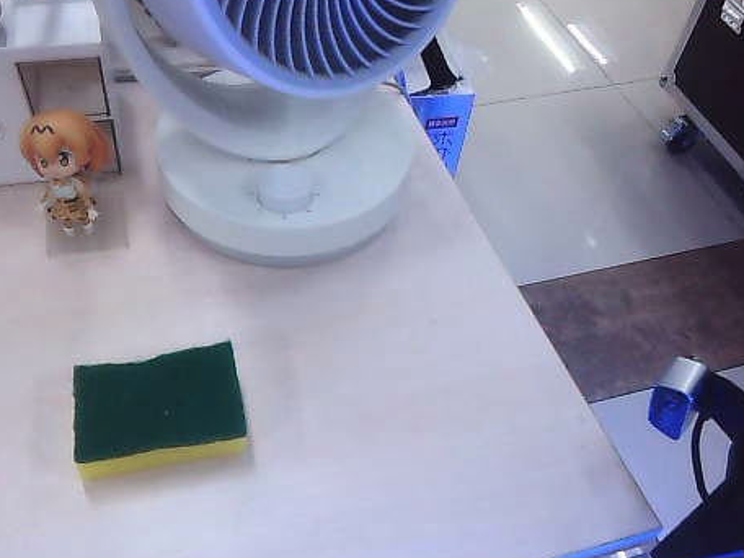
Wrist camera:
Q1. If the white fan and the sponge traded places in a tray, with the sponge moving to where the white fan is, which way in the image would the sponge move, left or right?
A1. right

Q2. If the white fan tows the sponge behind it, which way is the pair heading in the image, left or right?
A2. right

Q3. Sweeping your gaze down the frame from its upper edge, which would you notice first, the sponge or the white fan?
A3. the white fan

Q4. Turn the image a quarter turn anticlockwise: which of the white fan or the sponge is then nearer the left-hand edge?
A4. the white fan

